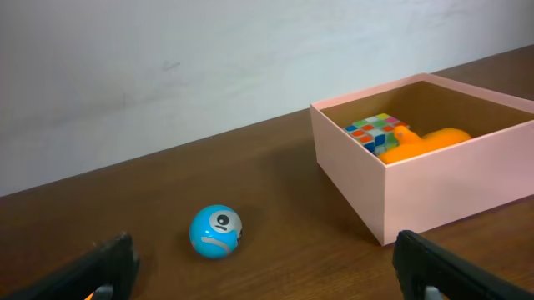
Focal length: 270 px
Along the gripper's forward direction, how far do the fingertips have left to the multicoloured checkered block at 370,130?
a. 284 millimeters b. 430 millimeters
a
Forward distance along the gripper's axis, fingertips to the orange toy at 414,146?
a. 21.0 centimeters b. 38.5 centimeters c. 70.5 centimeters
a
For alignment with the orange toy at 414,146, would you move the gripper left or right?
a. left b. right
b
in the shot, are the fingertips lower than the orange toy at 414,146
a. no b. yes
b
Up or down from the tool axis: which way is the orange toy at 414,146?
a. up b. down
b
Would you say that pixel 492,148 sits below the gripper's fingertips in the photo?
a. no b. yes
a
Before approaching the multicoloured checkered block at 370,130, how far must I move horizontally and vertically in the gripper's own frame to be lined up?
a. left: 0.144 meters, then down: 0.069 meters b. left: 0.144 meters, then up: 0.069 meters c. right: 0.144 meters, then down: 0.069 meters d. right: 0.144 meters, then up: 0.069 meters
c
